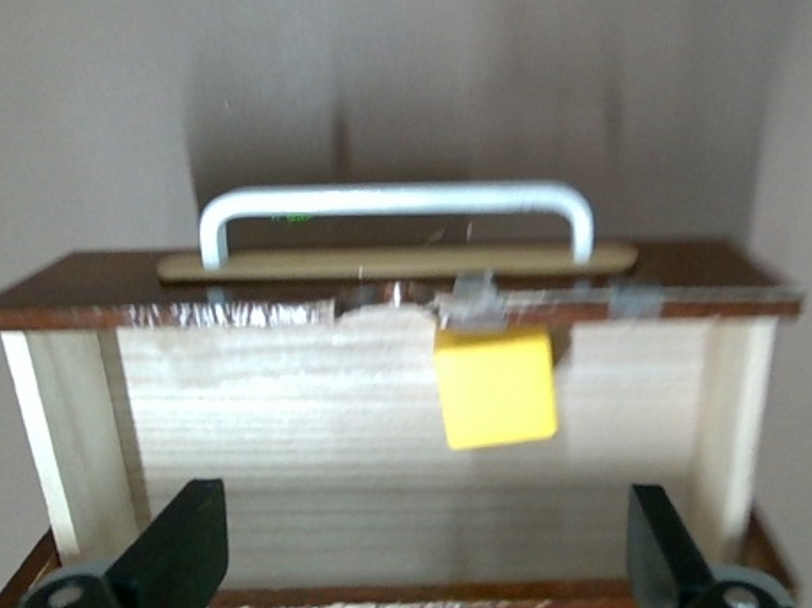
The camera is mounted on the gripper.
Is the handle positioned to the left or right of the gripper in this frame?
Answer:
Right.
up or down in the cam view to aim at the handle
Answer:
Up.
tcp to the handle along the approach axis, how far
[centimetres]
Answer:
~13.0 centimetres.
